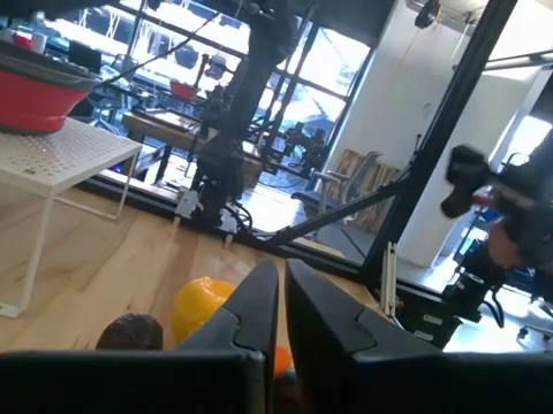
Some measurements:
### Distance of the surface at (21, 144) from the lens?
14.2 inches

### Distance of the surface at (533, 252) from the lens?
17.7 inches

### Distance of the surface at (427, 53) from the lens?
157.0 inches

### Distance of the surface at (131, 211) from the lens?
27.0 inches

